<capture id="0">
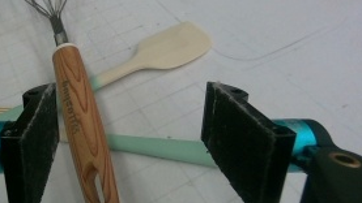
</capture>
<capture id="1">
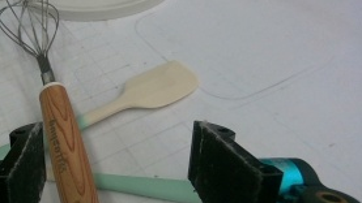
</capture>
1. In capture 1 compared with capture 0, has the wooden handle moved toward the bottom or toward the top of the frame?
Toward the bottom.
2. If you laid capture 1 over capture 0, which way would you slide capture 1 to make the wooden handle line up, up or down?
Up.
